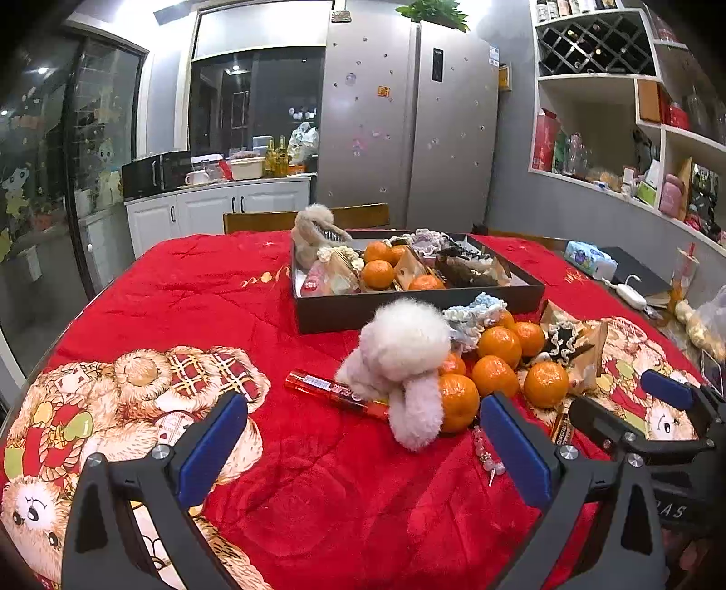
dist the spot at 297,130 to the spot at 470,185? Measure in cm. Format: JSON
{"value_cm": 109.7}
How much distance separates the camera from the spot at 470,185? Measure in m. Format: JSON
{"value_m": 1.254}
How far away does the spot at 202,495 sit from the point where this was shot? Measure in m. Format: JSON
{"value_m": 0.060}
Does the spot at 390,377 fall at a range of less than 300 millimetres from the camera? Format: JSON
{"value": true}
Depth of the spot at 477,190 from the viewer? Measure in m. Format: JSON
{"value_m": 1.273}
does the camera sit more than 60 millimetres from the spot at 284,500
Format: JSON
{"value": true}
